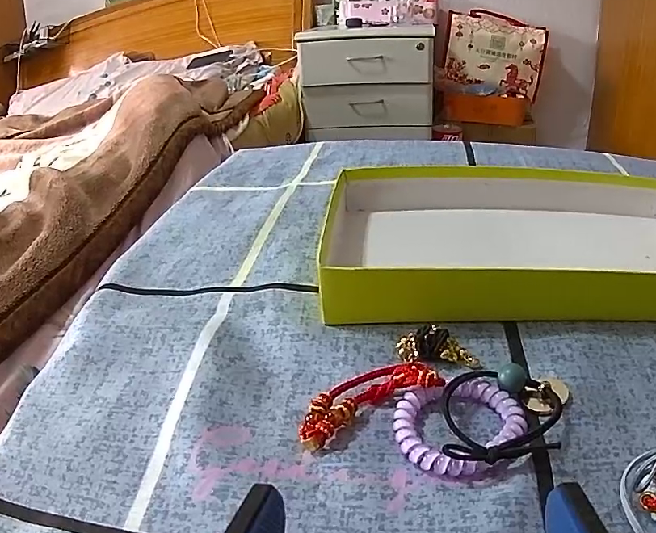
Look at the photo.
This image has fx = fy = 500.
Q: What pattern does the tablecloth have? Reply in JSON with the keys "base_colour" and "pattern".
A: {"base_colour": "greyish blue", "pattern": "mottled, with crossing black and pale stripes"}
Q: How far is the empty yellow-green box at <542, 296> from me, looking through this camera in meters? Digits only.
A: 0.23
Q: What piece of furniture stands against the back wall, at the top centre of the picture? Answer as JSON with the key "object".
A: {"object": "small grey cabinet with drawers"}
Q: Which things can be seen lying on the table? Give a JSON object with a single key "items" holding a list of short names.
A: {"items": ["yellow-green box", "black and gold trinket", "red braided cord with gold trim", "purple coiled hair tie", "black cord loop with a green bead", "round gold-coloured disc", "pale grey cord with a red and gold bead"]}
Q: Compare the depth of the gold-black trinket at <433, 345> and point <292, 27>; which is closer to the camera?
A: gold-black trinket at <433, 345>
